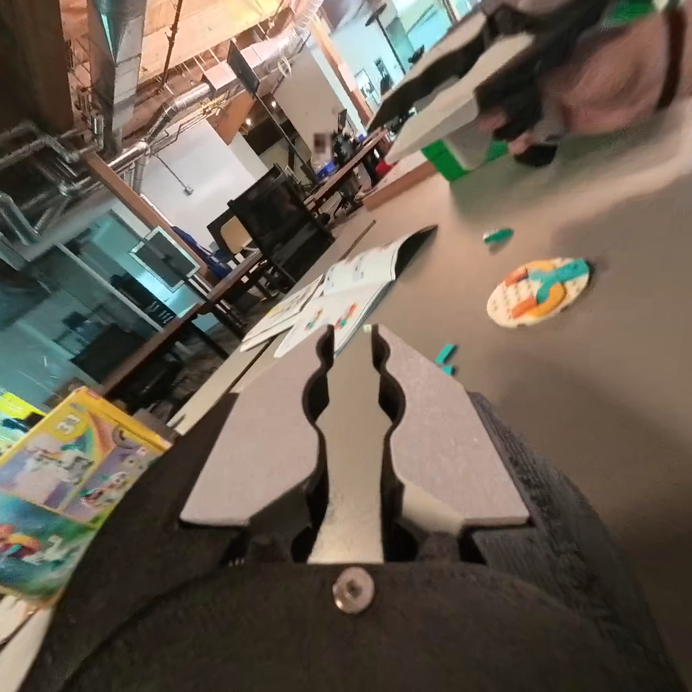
**Question:** Of the two, the point at (23, 374) and the point at (104, 550), which is closest to the camera? Reply in plain English.
**Answer:** It looks like the point at (104, 550) is nearer.

**Question:** Which one is deeper in the image, the point at (111, 114) or the point at (48, 249)? Reply in plain English.
**Answer:** It's the point at (48, 249).

**Question:** what is distance between the point at (23, 374) and the point at (48, 249)
In feet, please. Reply in plain English.
**Answer:** Straight line: 6.0 ft.

**Question:** Taking 0.3 ft as the threshold, is the point at (113, 522) beyond it from the camera?
**Answer:** no

